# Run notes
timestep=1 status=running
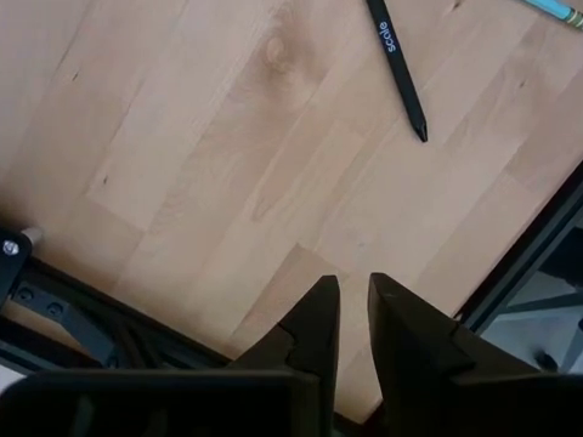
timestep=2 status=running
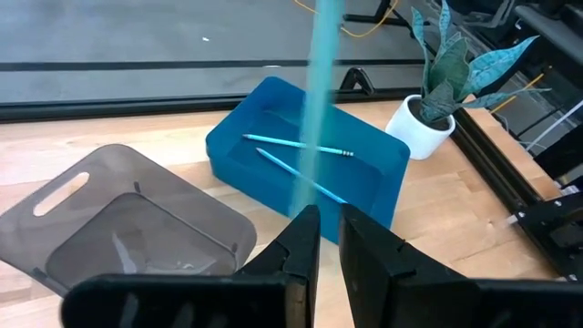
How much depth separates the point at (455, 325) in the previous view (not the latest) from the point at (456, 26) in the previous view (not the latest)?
7.1 inches.
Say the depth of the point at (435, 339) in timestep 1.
2.6 inches.
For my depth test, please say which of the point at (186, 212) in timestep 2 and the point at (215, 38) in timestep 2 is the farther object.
The point at (215, 38) in timestep 2.
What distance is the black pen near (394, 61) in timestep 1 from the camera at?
9.8 inches.
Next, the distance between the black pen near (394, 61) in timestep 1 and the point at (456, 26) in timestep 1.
1.9 inches.
